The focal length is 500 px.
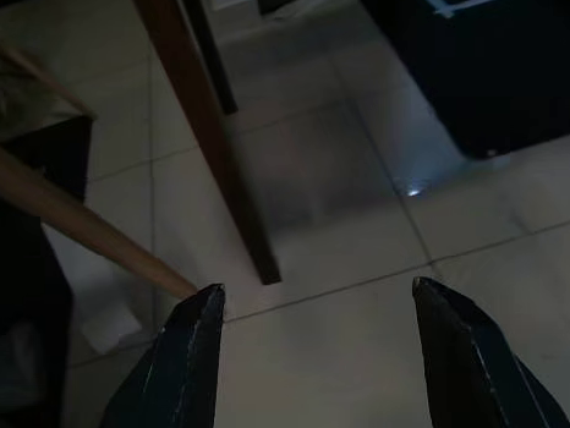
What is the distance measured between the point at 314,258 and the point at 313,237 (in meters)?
0.051

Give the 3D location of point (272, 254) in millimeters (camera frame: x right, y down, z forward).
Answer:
(-24, 75, 907)

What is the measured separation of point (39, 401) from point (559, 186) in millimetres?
1045

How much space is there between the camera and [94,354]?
931mm

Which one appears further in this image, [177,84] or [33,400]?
[33,400]

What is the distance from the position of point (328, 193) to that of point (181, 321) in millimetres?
989

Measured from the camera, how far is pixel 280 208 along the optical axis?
3.520ft

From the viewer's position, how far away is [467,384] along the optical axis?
0.262ft

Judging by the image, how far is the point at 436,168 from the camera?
1.053 metres

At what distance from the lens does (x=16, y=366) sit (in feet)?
2.920

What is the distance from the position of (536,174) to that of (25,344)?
1044 millimetres

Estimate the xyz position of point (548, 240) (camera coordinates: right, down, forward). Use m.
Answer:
(0.471, 0.047, 0.893)

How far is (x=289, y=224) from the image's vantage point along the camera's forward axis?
1037mm

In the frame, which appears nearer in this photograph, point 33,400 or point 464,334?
point 464,334

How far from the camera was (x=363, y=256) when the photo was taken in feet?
3.119

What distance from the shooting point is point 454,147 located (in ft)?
3.545

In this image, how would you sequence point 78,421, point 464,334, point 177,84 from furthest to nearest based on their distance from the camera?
point 78,421
point 177,84
point 464,334

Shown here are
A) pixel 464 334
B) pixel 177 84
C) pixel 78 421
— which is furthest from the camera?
pixel 78 421

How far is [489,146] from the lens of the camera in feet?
3.476

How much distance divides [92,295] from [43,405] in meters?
0.227

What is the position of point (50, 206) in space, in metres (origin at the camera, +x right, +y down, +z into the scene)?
(-0.275, -0.009, 0.582)

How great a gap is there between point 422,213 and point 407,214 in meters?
0.028
